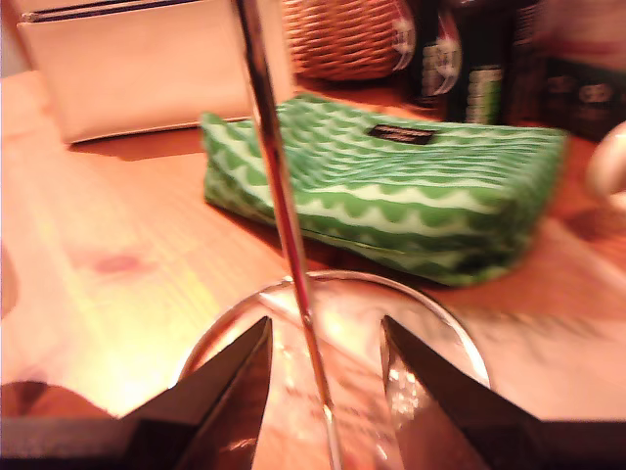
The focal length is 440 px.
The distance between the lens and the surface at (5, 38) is 64 cm.
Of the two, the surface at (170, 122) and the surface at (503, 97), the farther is the surface at (170, 122).
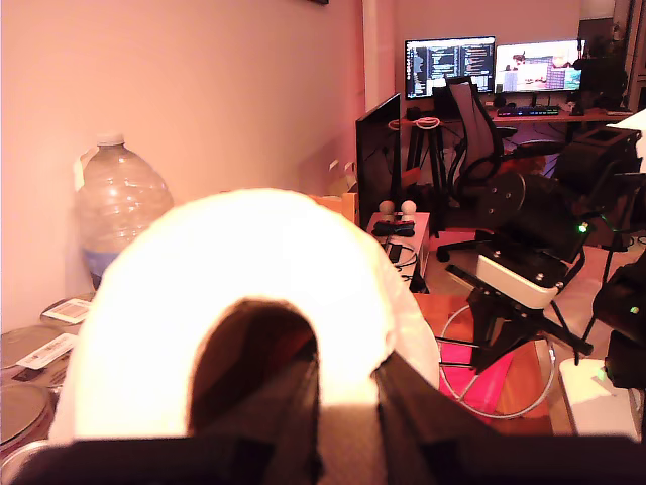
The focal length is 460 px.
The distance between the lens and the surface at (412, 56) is 334 cm.
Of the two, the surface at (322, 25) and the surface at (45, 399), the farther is the surface at (322, 25).
